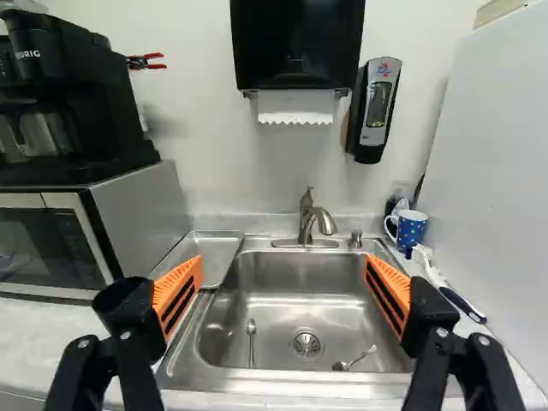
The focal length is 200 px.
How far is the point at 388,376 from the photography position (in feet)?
1.279

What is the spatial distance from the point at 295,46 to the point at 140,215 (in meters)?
0.587

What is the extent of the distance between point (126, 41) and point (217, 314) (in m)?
0.899

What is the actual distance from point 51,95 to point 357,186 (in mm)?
919

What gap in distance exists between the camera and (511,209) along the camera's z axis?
0.434 m

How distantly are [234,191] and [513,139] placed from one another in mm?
816

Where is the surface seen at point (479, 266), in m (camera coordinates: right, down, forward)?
(0.513, 0.136, 0.520)

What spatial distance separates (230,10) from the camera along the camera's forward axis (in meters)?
0.435

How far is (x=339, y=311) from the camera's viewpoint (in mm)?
769

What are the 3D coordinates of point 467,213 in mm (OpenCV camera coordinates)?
(512, -2, 558)

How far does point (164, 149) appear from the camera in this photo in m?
0.783

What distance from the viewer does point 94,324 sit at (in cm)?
53.2

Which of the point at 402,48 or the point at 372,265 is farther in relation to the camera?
the point at 402,48

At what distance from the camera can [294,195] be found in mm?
844

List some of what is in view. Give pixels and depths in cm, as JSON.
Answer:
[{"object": "tray", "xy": [219, 247], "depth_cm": 79.5}, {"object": "sink", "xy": [279, 295], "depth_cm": 81.0}, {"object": "faucet", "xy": [308, 224], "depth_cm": 72.5}]

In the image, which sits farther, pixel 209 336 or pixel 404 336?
pixel 209 336

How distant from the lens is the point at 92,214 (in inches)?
17.14

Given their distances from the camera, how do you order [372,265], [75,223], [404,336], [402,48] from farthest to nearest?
[402,48], [75,223], [372,265], [404,336]
